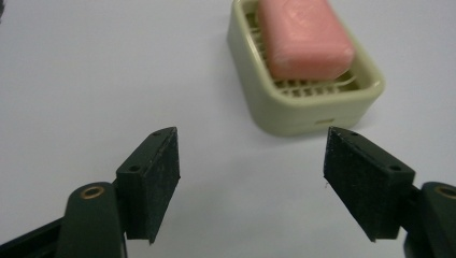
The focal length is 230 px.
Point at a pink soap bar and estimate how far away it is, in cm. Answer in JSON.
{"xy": [308, 44], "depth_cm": 14.7}
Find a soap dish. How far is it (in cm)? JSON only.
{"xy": [297, 106], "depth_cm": 13.6}
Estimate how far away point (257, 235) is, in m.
0.125
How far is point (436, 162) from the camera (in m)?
0.159
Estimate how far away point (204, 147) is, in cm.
15.1
